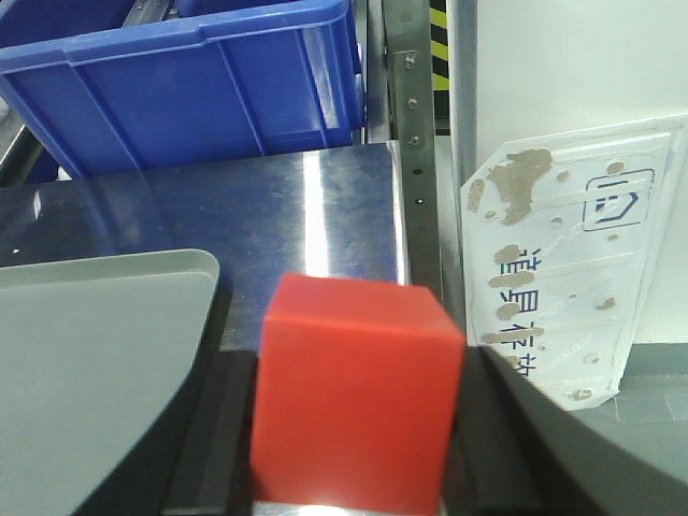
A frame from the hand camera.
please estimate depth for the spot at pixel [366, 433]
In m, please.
Maybe 0.091 metres.
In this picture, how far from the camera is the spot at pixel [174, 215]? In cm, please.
Maybe 49.0 centimetres.
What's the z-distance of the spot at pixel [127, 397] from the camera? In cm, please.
Looks like 33.9 centimetres.
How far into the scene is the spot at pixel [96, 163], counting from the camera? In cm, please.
The depth is 57.0 centimetres.
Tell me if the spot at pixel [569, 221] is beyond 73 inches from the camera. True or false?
False
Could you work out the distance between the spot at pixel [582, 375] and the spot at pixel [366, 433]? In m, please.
Estimated: 1.131 metres.
